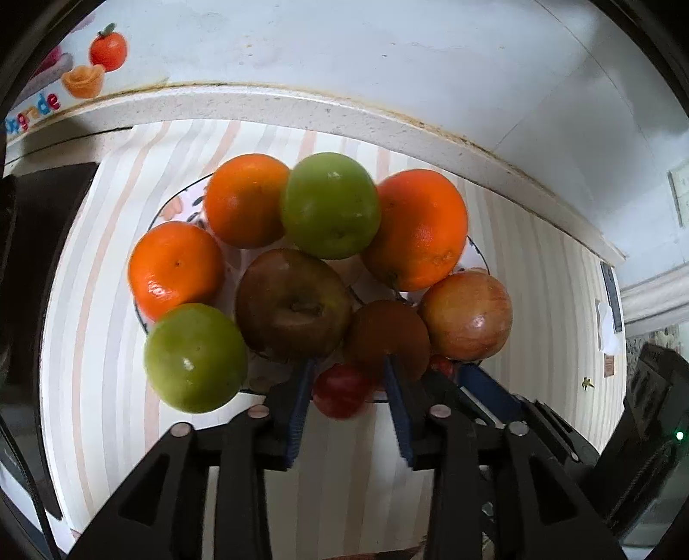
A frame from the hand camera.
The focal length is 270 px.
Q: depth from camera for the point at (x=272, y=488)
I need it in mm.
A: 145mm
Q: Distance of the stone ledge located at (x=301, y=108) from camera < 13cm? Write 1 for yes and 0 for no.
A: 0
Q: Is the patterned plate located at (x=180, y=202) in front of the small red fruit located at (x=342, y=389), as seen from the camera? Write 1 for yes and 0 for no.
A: 0
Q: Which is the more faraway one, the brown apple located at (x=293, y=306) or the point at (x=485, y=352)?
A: The point at (x=485, y=352)
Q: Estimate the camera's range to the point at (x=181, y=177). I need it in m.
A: 0.187m
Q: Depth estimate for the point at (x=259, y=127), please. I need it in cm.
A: 22.1cm
